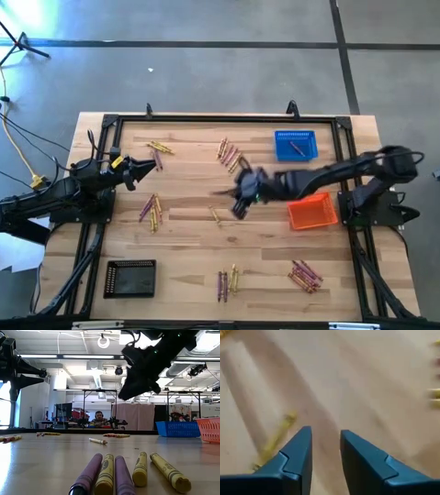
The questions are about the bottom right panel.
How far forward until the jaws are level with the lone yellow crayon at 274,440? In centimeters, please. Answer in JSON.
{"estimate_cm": 10.1}

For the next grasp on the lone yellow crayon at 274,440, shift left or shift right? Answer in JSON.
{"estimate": "left"}

